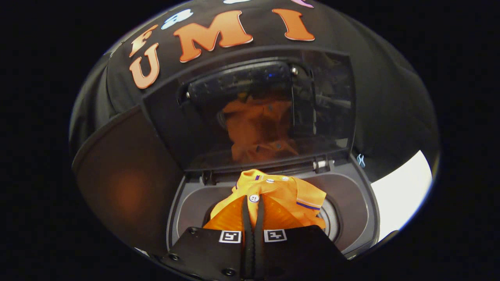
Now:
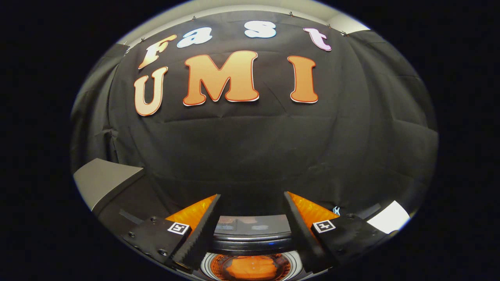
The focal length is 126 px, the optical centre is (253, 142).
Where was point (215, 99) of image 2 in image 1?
[210, 49]
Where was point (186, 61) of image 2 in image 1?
[174, 33]
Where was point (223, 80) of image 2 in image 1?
[214, 34]
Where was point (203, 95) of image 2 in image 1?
[198, 49]
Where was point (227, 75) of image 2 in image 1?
[217, 30]
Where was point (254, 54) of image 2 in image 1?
[238, 12]
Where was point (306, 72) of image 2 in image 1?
[294, 19]
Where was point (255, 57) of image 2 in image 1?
[240, 13]
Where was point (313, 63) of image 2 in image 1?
[299, 13]
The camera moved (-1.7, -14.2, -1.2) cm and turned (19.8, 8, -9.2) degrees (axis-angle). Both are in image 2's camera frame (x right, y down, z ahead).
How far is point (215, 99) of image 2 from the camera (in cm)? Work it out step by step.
Match in image 1: (210, 49)
Lens distortion: too large to triangulate
Depth by eye ≈ 52.9 cm
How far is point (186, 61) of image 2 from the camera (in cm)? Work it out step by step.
Match in image 1: (174, 33)
Lens distortion: too large to triangulate
Depth by eye ≈ 45.4 cm
